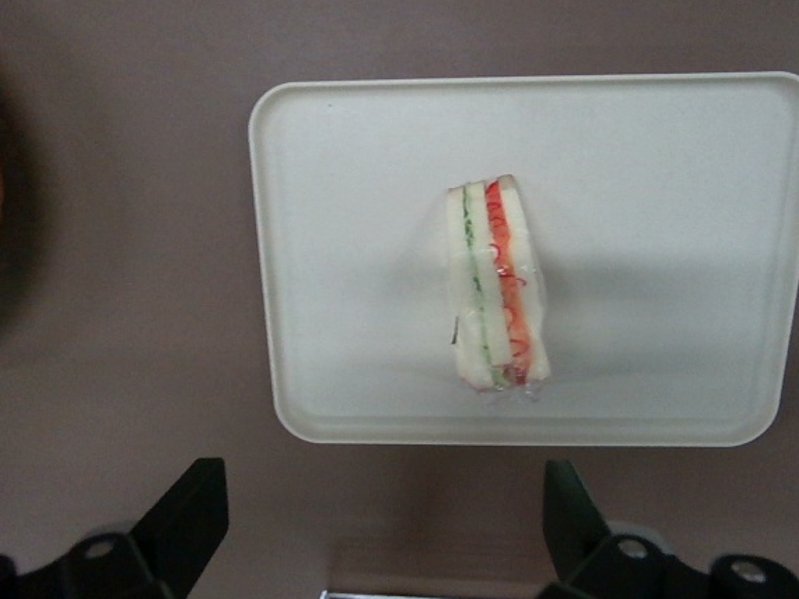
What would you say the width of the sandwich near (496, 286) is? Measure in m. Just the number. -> 0.06
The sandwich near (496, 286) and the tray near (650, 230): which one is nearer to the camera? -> sandwich
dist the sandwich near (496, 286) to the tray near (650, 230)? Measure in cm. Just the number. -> 13
